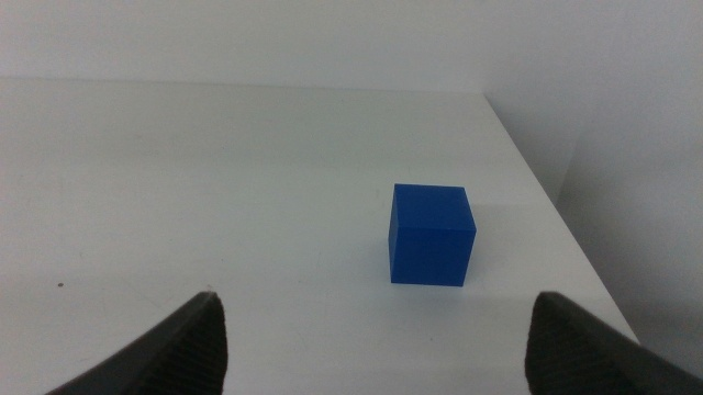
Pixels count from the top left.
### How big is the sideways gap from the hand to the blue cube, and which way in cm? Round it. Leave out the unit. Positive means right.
4

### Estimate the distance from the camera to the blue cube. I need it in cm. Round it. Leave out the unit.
31

